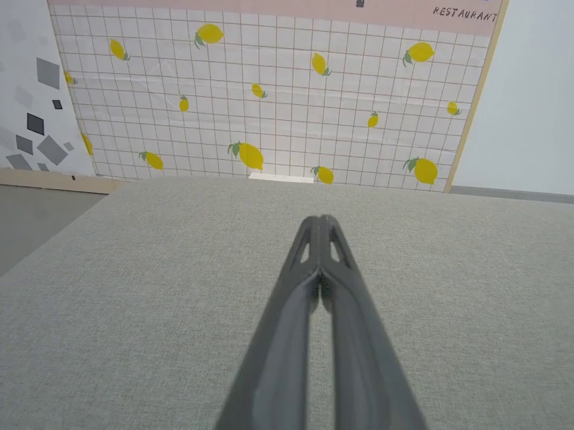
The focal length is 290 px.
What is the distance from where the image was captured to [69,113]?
98.0 centimetres

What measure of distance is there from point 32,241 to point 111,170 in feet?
1.06

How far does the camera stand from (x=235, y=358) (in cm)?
22.4

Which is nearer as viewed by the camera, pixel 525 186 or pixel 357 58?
pixel 357 58

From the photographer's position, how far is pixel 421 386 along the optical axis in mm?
204

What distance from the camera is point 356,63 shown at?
809mm

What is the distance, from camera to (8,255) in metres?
0.87

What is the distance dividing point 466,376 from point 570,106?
4.075 feet

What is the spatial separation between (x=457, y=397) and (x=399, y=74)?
834 millimetres

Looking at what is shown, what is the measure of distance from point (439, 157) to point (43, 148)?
1359mm

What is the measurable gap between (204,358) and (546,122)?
4.353 ft

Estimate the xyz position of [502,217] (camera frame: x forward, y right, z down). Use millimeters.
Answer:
(396, 306, 3)

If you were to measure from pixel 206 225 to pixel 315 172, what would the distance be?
2.210 feet

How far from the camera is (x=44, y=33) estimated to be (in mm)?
852

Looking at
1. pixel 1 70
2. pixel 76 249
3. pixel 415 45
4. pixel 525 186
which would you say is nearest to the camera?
pixel 76 249

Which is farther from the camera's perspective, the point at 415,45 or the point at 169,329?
the point at 415,45

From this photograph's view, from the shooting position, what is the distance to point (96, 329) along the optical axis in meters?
0.25

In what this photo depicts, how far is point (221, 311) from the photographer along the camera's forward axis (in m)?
0.26

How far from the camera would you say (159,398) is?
0.20 m

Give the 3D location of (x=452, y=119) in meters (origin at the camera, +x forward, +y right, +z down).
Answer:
(0.848, 0.500, -0.290)

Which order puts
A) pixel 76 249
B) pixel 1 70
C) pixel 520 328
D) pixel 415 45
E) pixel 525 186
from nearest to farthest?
pixel 520 328 → pixel 76 249 → pixel 415 45 → pixel 1 70 → pixel 525 186

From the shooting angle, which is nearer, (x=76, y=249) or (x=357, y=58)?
(x=76, y=249)

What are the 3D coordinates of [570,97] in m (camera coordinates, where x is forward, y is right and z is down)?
(0.919, 0.989, -0.411)
